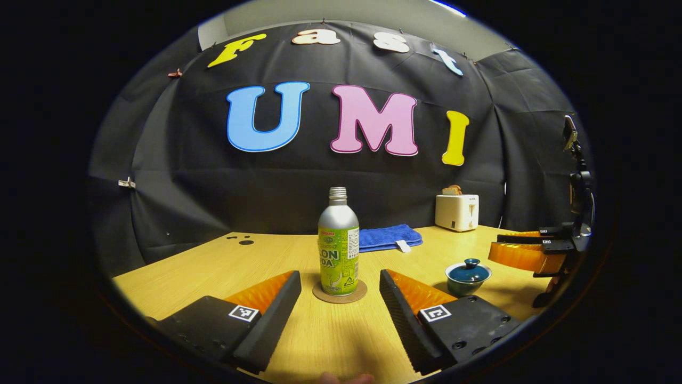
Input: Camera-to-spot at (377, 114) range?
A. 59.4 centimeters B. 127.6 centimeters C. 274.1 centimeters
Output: A
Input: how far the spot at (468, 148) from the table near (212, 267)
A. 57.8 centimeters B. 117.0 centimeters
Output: B
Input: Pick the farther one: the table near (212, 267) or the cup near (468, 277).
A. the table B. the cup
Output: A
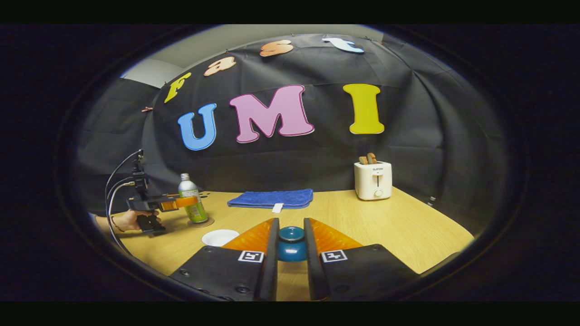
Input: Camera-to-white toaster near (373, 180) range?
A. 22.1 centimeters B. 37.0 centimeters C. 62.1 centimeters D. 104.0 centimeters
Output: B
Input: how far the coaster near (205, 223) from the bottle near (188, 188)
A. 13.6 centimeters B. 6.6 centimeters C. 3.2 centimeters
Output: A
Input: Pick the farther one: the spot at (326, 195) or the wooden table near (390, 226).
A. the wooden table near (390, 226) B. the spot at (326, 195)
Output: B
